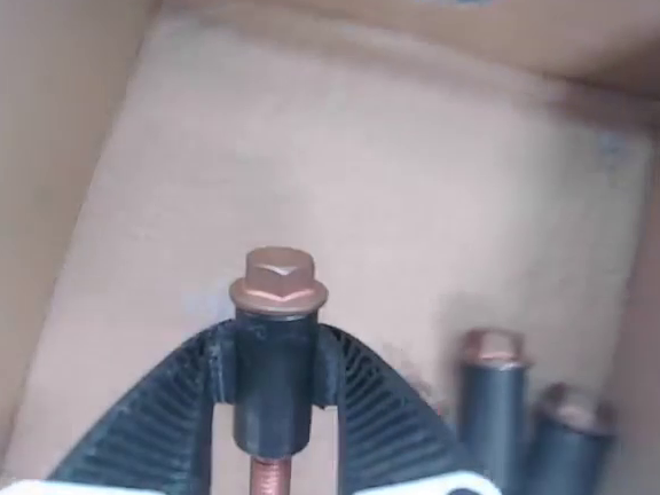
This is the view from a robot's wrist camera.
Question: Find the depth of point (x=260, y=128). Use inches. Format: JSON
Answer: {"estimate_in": 7.3}

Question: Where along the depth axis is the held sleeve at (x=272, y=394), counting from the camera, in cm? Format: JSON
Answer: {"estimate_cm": 11.5}

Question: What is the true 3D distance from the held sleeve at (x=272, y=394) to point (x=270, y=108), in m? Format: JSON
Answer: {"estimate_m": 0.109}

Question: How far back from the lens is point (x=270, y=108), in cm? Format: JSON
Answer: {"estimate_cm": 18.5}

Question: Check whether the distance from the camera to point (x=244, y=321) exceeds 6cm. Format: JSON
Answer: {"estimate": true}

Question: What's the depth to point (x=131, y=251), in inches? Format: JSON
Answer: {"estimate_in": 7.3}

